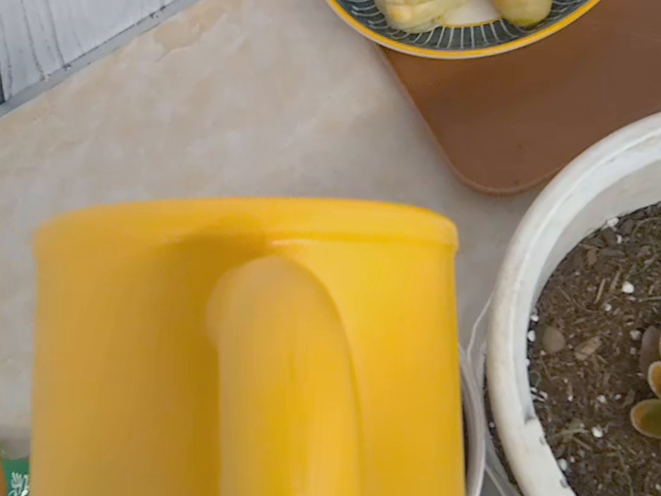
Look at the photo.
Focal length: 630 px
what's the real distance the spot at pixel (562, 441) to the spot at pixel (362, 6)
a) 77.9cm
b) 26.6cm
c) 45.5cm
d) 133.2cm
b
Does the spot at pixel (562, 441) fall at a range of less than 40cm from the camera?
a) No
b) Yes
b
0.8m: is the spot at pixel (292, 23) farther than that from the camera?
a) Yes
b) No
b
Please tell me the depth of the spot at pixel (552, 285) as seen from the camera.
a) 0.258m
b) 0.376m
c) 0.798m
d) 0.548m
a
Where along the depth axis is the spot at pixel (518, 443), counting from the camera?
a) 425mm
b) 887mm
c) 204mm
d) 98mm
c
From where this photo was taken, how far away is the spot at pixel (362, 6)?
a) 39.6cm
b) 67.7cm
a
